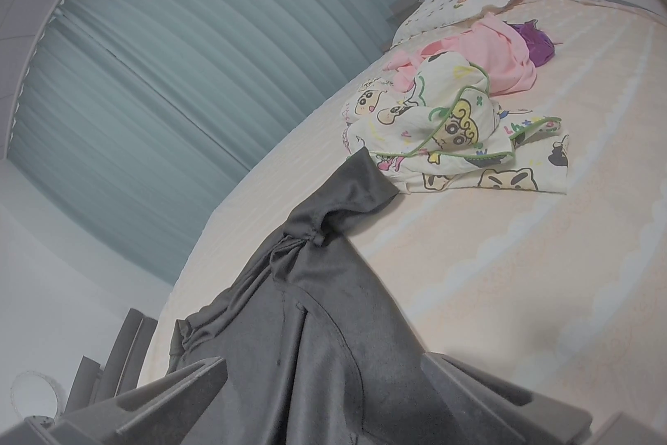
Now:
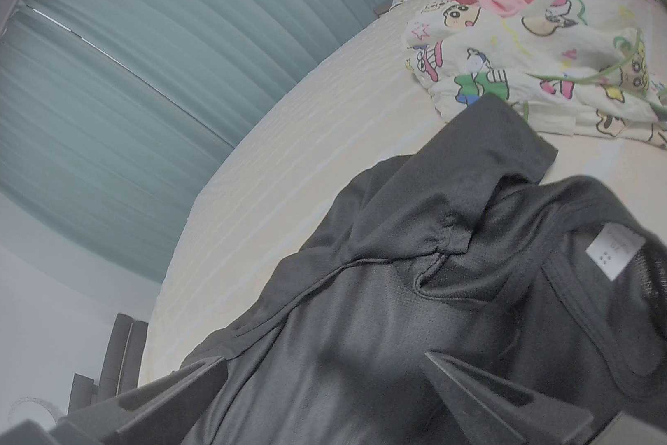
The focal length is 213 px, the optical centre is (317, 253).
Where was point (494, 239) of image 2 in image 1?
[320, 261]
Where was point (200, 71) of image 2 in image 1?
[222, 101]
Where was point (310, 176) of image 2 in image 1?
[277, 214]
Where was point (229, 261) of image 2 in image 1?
[224, 268]
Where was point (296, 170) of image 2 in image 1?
[272, 208]
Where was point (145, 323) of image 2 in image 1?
[154, 321]
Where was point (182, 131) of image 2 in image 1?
[203, 152]
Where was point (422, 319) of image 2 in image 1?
[284, 297]
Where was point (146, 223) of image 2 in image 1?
[165, 230]
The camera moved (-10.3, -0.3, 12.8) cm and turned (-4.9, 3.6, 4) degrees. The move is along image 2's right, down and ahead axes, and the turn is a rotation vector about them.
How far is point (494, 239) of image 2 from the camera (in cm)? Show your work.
In image 1: (320, 261)
Lens distortion: too large to triangulate
Depth by eye: about 9.2 cm
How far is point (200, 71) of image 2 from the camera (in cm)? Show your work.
In image 1: (222, 101)
Lens distortion: too large to triangulate
Depth by eye: about 93.1 cm
